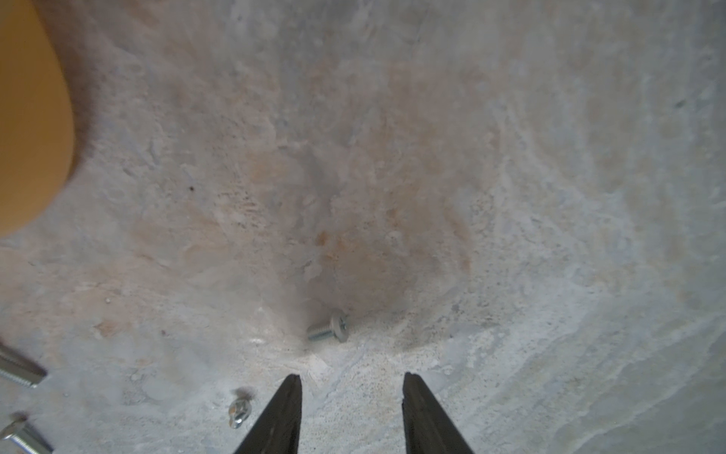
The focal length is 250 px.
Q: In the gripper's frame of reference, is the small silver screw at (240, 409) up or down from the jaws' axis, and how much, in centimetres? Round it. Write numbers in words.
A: Down by three centimetres
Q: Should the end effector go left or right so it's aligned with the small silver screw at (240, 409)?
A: Left
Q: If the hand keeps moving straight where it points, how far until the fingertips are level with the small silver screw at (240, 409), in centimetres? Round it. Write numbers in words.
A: One centimetre
